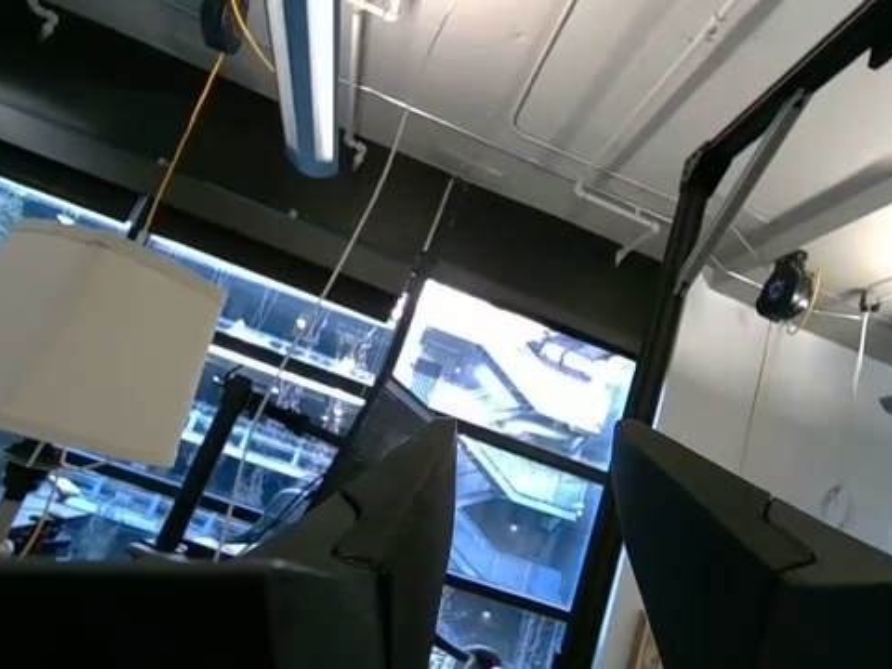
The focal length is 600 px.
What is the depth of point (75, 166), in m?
3.303
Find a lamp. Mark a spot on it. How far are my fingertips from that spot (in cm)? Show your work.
Where the fingertips would meet: pixel (533, 446), depth ≈ 11.0 cm
Lamp: pixel (56, 361), depth ≈ 54.4 cm
Ahead = object depth - fingertip depth = 54.4 - 11.0 = 43.4 cm
Right of the fingertips ≈ -39.4 cm
Down from the fingertips ≈ 0.0 cm
Straight-line distance = √(ahead² + right² + down²) = √(43.4² + (-39.4)² + 0.0²) = 58.6 cm
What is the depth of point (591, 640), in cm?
76.4
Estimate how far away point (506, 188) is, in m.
3.891
